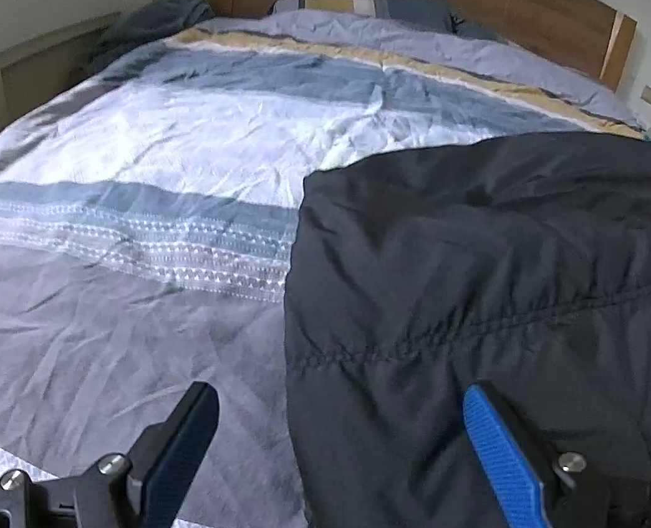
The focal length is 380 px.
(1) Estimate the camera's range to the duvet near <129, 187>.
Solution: Approximately 333 millimeters
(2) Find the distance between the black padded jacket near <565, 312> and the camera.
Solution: Approximately 122 millimeters
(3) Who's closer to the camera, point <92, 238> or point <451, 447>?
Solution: Point <451, 447>
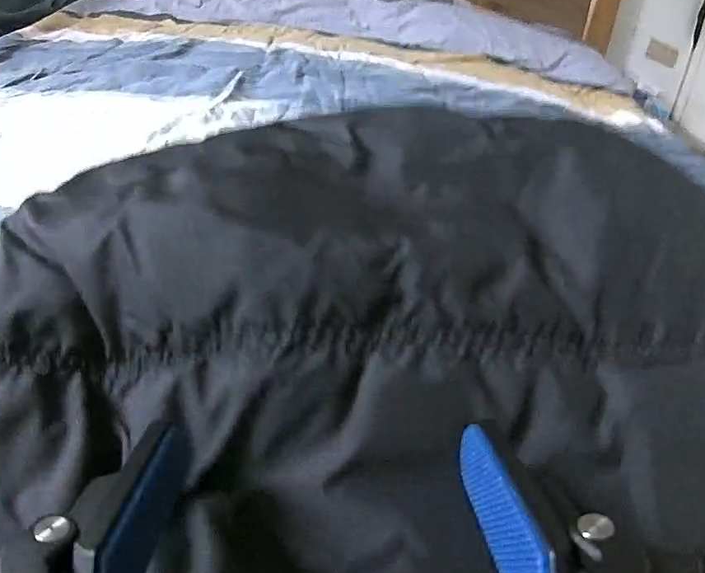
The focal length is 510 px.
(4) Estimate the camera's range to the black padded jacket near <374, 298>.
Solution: Approximately 165 millimeters
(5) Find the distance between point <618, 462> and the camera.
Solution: Approximately 139 millimeters
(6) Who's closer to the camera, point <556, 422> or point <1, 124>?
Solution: Point <556, 422>
